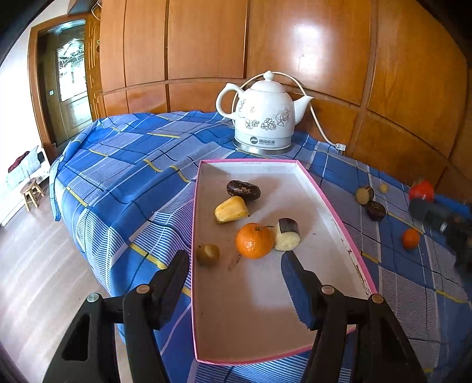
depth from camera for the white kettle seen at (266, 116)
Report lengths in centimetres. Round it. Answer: About 35 centimetres.
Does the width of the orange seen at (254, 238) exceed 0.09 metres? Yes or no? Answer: No.
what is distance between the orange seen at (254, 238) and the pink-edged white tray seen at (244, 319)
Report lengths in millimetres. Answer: 85 millimetres
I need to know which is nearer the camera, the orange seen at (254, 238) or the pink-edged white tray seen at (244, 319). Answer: The pink-edged white tray.
